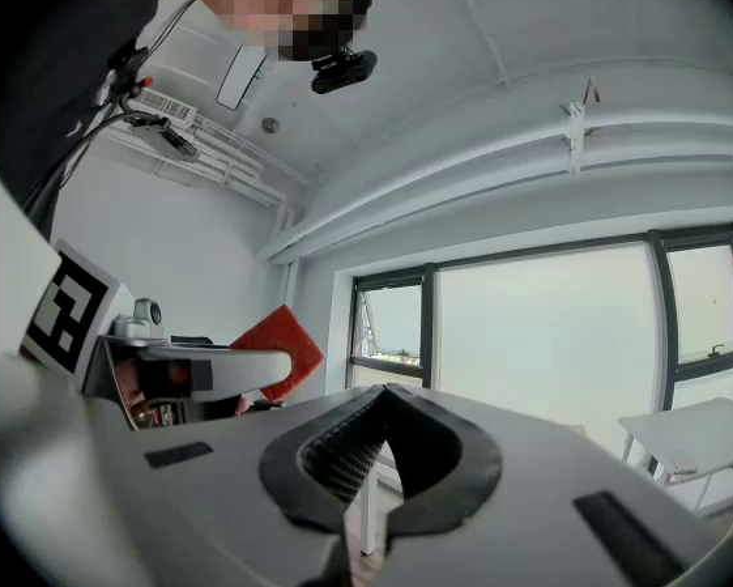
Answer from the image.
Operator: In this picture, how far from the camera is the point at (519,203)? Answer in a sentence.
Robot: In camera coordinates, the point at (519,203) has a depth of 0.88 meters.
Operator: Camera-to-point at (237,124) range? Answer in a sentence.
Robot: Relative to the camera, the point at (237,124) sits at a depth of 1.63 meters.
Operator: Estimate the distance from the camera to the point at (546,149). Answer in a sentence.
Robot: The z-distance from the camera to the point at (546,149) is 0.55 meters.
